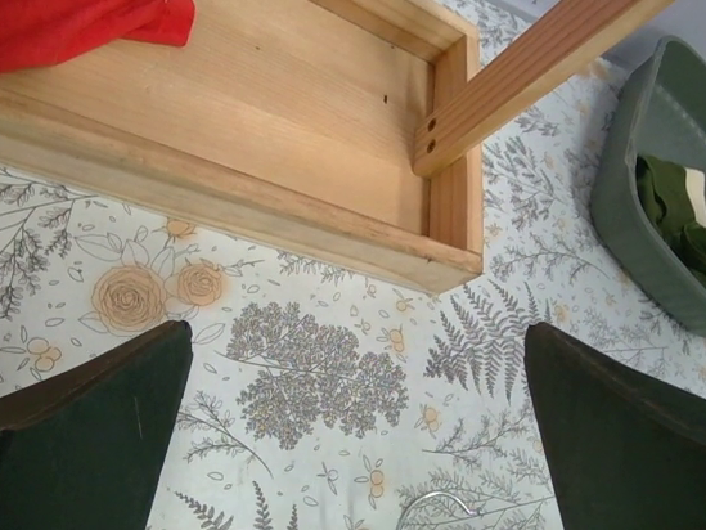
**Question:** What is the true 3D distance from the spot at pixel (102, 66) to the spot at pixel (467, 441)?
**Answer:** 13.8 inches.

**Question:** What's the range from the camera to the spot at pixel (102, 66)?
**Answer:** 13.5 inches.

**Question:** What's the front-to-back distance from the spot at pixel (196, 187) to the spot at pixel (612, 355), relative to the camera?
**Answer:** 8.1 inches.

**Question:** Is the separation between the spot at pixel (140, 82) and the camera under 7.5 inches?
**Answer:** No.

**Question:** What's the spatial distance between the spot at pixel (109, 129) and the spot at pixel (196, 187)?
**Answer:** 2.0 inches.

**Question:** What distance separates the spot at pixel (109, 129) from the camera?
**Answer:** 11.2 inches.

